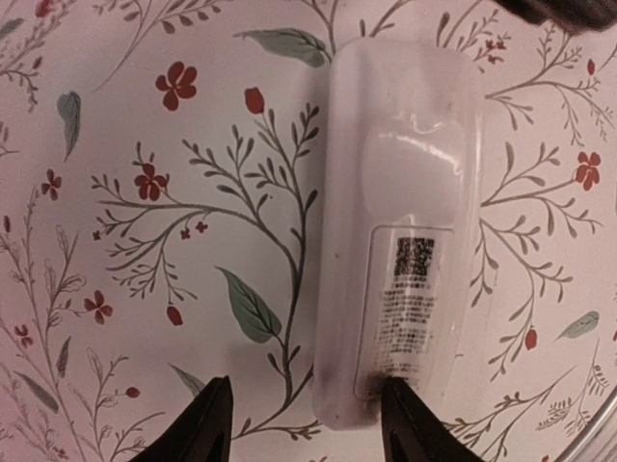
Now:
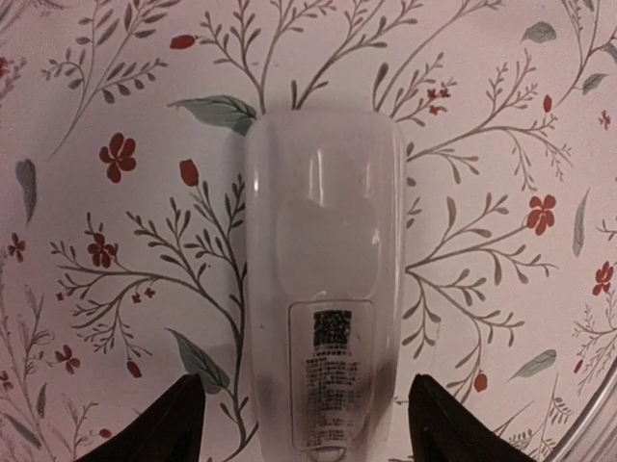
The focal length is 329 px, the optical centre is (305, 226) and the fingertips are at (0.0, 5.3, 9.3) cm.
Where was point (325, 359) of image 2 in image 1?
[402, 292]
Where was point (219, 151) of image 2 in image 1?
[287, 80]
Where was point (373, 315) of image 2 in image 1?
[453, 247]
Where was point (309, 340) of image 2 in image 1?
[390, 268]
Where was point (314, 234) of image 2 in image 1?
[402, 156]
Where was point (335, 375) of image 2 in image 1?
[409, 312]
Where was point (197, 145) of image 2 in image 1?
[263, 74]
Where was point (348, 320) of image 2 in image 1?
[430, 249]
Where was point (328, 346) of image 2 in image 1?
[407, 277]
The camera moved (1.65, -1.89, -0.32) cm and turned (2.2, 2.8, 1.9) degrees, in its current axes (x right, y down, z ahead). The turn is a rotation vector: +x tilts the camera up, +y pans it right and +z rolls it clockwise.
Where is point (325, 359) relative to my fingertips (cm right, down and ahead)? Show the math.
In image 1: (402, 292)
Lens distortion: small
Without the rotation = (402, 292) rotated by (-2.2, -2.8, -1.9) degrees = (388, 301)
Parallax in x = 388 - 325 = 63 px
Pixels from centre = 388 - 305 = 83 px
Depth = (focal length * move right - pixels from centre * move ahead) / parallax = (329 * 1.65 - 83 * (-0.32)) / 63 = (542.85 - (-26.56)) / 63 = 569.41 / 63 = 9.0 cm
Right of the camera ≈ 0.6 cm
Down from the camera ≈ 3.9 cm
From the fingertips = (right, down, depth) - fingertips = (0.6, 3.9, 9.0) - (0.0, 5.3, 9.3) = (0.6, -1.4, -0.3) cm
Would closing now pinch that exact spot? maybe
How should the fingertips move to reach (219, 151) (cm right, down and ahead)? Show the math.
In image 1: (287, 80)
Lens distortion: too large to triangulate
Depth by eye ≈ 10.6 cm
Right of the camera ≈ -2.9 cm
Down from the camera ≈ -2.5 cm
From the fingertips = (right, down, depth) - fingertips = (-2.9, -2.5, 10.6) - (0.0, 5.3, 9.3) = (-2.9, -7.8, 1.3) cm
Would closing now pinch that exact spot? no
